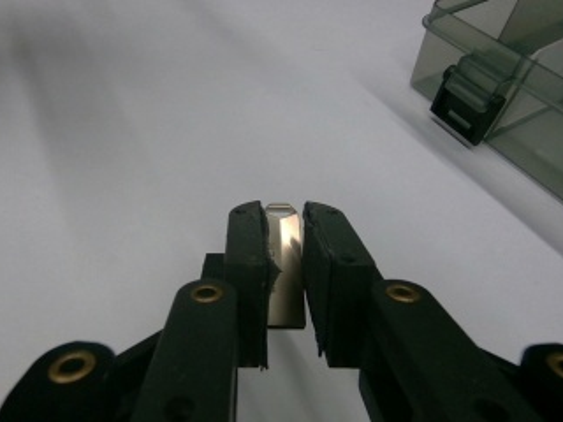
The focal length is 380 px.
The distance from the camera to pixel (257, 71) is 20.7 cm.
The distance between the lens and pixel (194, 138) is 17.5 cm.
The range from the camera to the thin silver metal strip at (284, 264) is 9.2 cm.
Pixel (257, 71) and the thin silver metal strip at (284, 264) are 14.6 cm apart.
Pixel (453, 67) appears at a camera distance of 16.3 cm.
